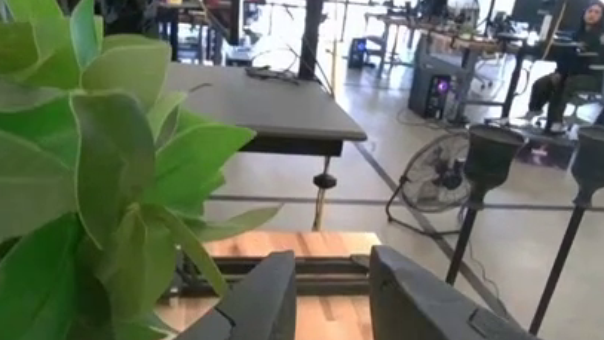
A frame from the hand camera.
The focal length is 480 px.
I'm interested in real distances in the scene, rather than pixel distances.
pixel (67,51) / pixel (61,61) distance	0.003 m
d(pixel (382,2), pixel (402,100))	1.056 m
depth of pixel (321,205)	1.321 m
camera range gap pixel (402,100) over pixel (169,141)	5.218 m
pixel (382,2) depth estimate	5.154 m
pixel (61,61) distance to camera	0.119 m
